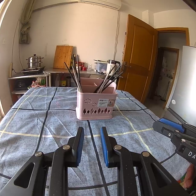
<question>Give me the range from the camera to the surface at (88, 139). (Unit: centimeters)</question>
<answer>It's about 26 cm away.</answer>
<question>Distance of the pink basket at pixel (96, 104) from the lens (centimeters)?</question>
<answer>The camera is 34 cm from the pink basket at pixel (96, 104).</answer>
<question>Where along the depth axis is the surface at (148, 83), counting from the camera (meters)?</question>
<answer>About 1.80 m from the camera.</answer>
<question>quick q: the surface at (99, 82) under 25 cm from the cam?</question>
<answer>nope</answer>
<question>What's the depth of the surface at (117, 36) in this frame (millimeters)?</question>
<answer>Its depth is about 1572 mm.</answer>
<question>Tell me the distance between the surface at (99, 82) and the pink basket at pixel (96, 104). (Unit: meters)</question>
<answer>Around 0.11 m, point to point.</answer>
